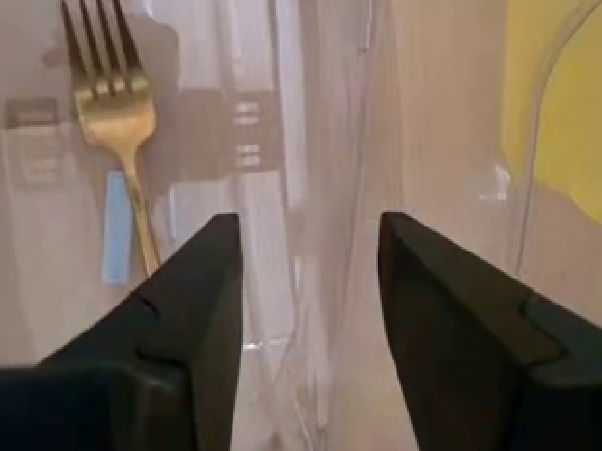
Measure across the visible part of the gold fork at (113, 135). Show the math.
Real size ≈ 2.3 cm
Edges: (87, 141), (155, 128)
Apparent size = √((155 - 87)² + (141 - 128)²) = 69 px
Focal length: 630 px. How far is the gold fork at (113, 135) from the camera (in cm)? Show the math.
Distance from the camera = focal length · real size / apparent size = 630 · 2.3 / 69 = 21.0 cm
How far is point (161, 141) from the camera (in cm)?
21.5
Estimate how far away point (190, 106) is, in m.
0.22
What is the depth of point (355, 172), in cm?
23.0
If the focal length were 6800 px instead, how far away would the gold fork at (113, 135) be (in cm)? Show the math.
Distance from the camera = focal length · real size / apparent size = 6800 · 2.3 / 69 = 226.7 cm
